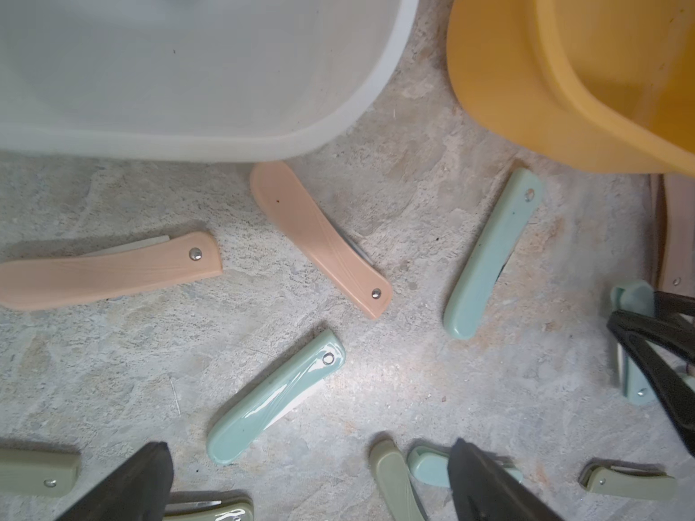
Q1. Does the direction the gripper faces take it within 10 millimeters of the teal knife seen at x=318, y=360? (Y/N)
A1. N.

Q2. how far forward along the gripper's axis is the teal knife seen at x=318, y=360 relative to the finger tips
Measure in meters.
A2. 0.071 meters.

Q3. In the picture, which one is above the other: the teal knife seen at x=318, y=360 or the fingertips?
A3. The teal knife seen at x=318, y=360.

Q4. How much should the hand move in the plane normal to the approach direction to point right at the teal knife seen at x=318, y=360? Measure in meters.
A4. Right 0.003 meters and down 0.026 meters.

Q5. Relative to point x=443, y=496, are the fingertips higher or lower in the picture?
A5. Higher.

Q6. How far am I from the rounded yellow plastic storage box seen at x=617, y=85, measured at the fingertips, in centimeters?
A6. 24.3 centimeters.

